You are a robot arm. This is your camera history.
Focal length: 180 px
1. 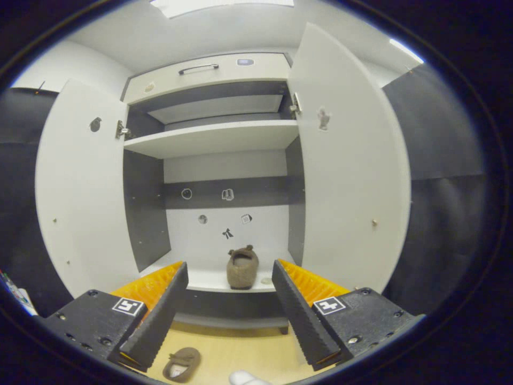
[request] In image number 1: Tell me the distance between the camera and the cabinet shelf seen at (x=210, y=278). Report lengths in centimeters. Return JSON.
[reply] {"value_cm": 42}
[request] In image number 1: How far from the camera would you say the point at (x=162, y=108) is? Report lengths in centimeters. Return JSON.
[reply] {"value_cm": 43}
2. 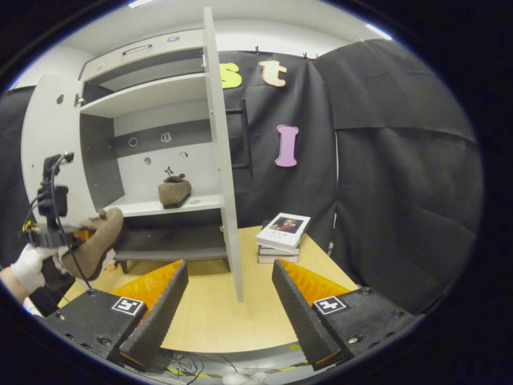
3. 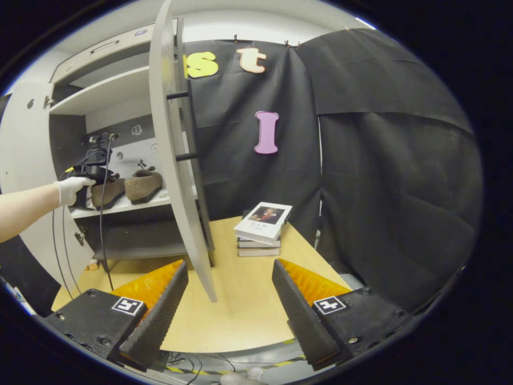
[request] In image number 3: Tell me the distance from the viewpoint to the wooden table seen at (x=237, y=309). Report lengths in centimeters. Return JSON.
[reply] {"value_cm": 37}
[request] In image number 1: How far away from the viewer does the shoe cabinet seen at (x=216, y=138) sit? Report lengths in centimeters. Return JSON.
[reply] {"value_cm": 44}
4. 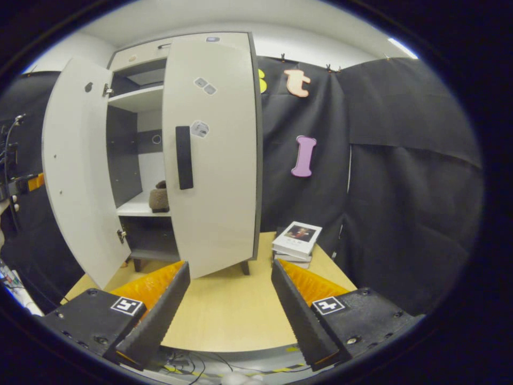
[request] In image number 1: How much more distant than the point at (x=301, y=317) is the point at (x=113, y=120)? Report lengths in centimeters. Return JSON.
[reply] {"value_cm": 21}
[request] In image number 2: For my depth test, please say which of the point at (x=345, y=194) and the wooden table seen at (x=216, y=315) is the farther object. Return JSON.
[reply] {"value": "point at (x=345, y=194)"}
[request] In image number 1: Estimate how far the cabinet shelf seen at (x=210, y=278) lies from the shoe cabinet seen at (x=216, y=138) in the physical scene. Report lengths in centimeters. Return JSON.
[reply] {"value_cm": 45}
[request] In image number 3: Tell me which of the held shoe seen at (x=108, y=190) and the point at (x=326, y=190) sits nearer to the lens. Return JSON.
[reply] {"value": "held shoe seen at (x=108, y=190)"}
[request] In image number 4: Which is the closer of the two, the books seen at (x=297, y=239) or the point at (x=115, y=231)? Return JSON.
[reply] {"value": "point at (x=115, y=231)"}
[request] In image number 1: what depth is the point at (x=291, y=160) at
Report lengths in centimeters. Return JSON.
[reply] {"value_cm": 53}
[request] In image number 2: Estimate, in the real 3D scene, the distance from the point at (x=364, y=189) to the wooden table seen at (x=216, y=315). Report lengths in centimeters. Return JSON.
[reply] {"value_cm": 101}
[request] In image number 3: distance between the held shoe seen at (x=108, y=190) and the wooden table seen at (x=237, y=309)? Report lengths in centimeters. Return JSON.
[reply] {"value_cm": 54}
